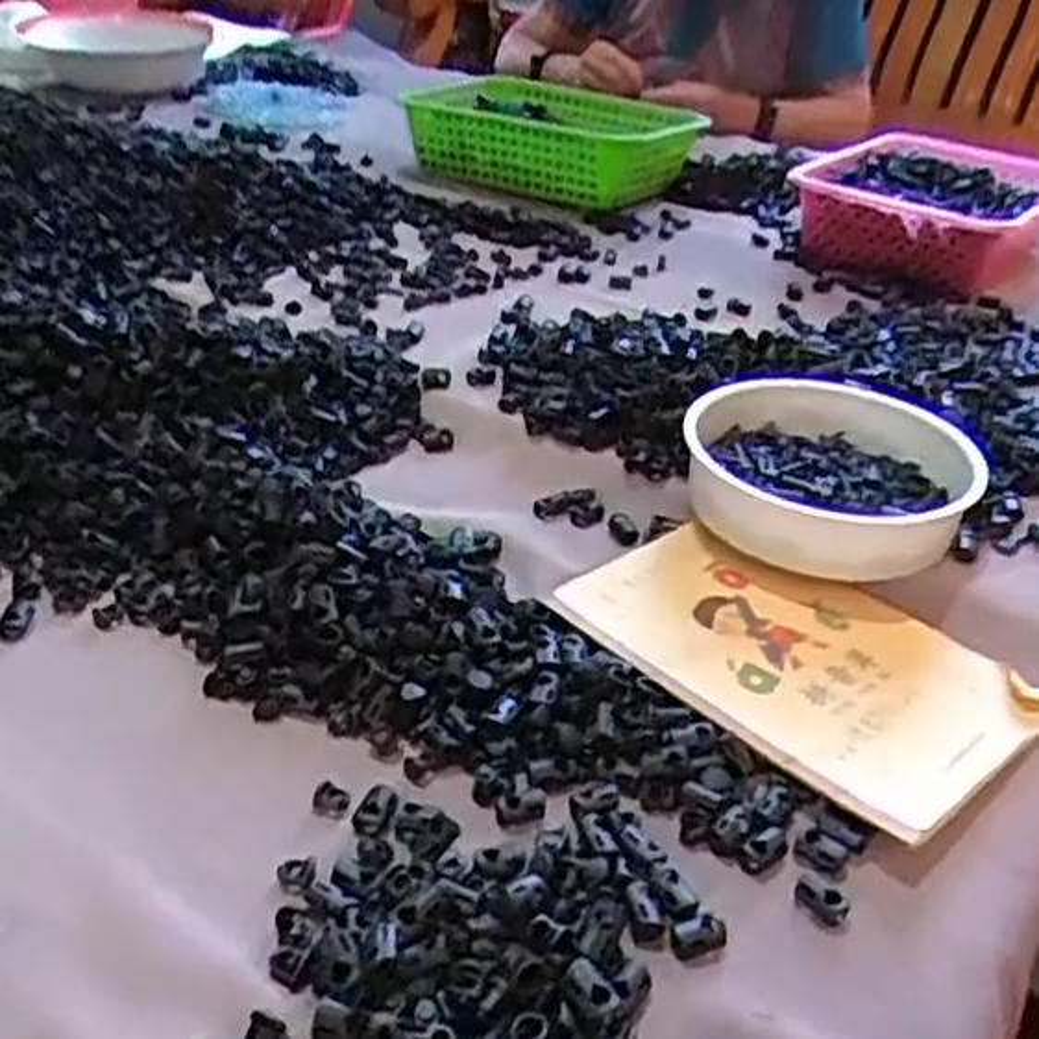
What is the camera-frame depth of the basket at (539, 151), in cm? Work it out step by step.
Opposite edges: (403, 106), (687, 160)
True size parallel to the image plane ≈ 31.7 cm
Size in the image = √((687 - 403)² + (160 - 106)²) = 289 px
Focal length ≈ 1070 px
Depth = focal length × true size / size in the image = 1070 × 31.7 / 289 = 117.4 cm
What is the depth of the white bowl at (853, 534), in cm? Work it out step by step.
Opposite edges: (682, 430), (986, 491)
True size parallel to the image plane ≈ 18.1 cm
Size in the image = √((986 - 682)² + (491 - 430)²) = 310 px
Depth = focal length × true size / size in the image = 1070 × 18.1 / 310 = 62.5 cm
